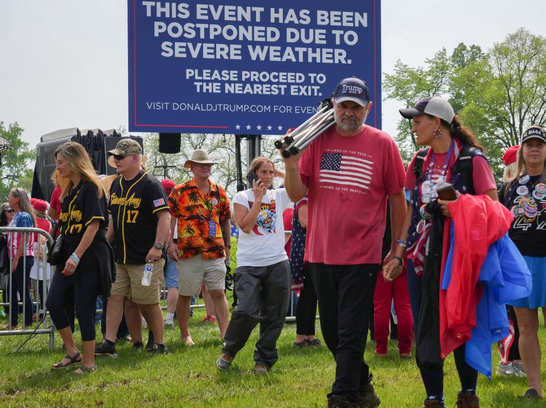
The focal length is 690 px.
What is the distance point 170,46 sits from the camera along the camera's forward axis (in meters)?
12.2

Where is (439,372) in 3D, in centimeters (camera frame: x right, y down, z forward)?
(95, 96, 393)

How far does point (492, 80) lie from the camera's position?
138ft

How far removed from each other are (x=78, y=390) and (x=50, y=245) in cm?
208

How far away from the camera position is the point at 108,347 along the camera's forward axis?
6859 mm

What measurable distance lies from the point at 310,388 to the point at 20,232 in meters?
4.58

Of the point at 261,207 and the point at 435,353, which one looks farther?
the point at 261,207

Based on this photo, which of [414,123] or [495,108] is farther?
[495,108]

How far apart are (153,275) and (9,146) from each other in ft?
34.0

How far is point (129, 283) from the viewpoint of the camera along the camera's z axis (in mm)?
6918

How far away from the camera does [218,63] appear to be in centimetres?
1238

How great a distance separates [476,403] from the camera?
3.96 meters

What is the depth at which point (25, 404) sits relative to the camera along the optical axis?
4898 mm

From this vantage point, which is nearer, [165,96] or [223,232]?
[223,232]

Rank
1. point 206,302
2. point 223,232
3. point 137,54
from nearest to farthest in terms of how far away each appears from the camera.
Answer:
1. point 223,232
2. point 206,302
3. point 137,54

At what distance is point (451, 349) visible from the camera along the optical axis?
3.74 meters

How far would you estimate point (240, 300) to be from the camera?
6.03m

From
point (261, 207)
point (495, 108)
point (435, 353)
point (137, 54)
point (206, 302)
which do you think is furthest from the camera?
point (495, 108)

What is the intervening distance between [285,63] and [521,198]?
8236mm

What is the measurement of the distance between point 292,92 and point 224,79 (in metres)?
1.28

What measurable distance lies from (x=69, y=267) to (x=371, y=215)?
9.32ft

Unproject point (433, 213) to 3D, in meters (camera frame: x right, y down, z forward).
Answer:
(0.91, 0.06, 3.91)

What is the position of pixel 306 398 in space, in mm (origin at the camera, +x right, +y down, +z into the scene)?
(231, 1350, 4770)
